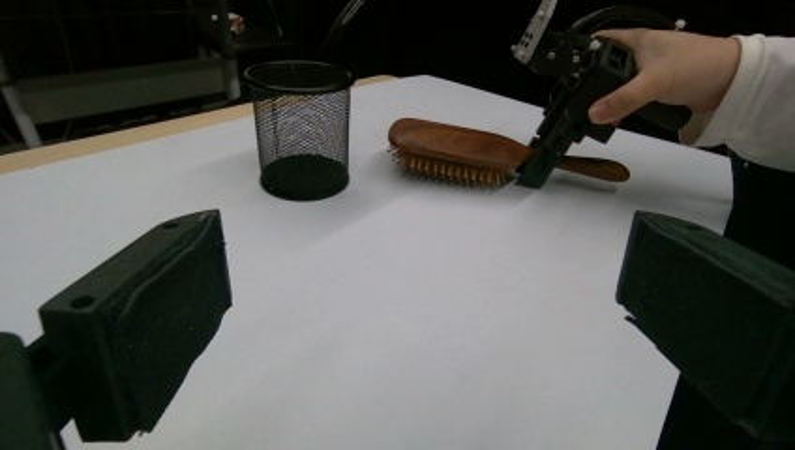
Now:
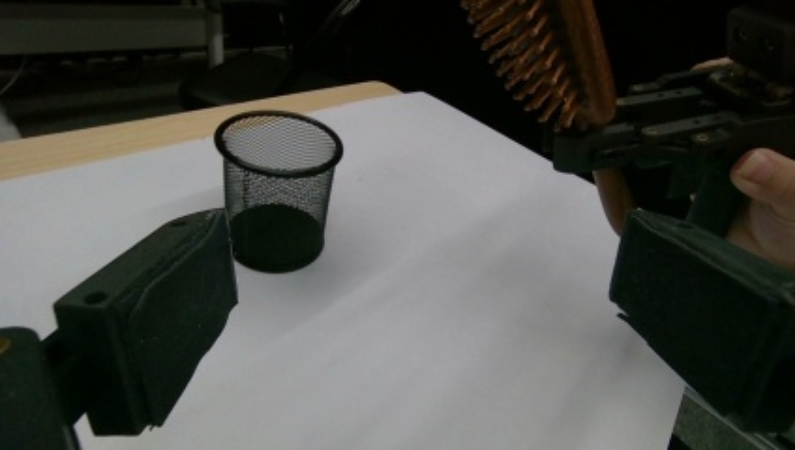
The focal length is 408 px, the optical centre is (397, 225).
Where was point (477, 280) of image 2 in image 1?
[494, 196]
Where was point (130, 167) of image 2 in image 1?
[172, 144]
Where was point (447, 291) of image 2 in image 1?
[467, 205]
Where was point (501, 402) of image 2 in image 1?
[529, 276]
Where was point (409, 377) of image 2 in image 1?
[439, 263]
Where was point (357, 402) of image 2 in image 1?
[393, 281]
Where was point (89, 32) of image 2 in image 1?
[121, 92]
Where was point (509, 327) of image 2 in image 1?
[530, 226]
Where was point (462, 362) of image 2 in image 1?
[488, 251]
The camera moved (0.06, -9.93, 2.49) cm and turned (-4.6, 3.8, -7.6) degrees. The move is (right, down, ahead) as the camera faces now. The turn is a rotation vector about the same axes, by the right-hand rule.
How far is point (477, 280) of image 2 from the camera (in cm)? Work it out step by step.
Match in image 1: (494, 196)
Lens distortion: small
With the camera's turn undone = (494, 196) rotated by (4.6, -3.8, 7.6) degrees = (472, 175)
Parallax in y = 175 - 280 = -105 px
Pixels from centre = 175 - 225 = -50 px
Depth = (focal length * move down - pixels from centre * move ahead) / parallax = (408 * (-9.93) - (-50) * 2.49) / (-105) = (-4051.44 - (-124.5)) / (-105) = -3926.94 / (-105) = 37.4 cm
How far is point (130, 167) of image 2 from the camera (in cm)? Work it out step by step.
Match in image 1: (172, 144)
Lens distortion: small
With the camera's turn undone = (172, 144) rotated by (4.6, -3.8, 7.6) degrees = (146, 72)
Parallax in y = 72 - 167 = -95 px
Pixels from centre = 72 - 225 = -153 px
Depth = (focal length * move down - pixels from centre * move ahead) / parallax = (408 * (-9.93) - (-153) * 2.49) / (-95) = (-4051.44 - (-380.97)) / (-95) = -3670.47 / (-95) = 38.6 cm
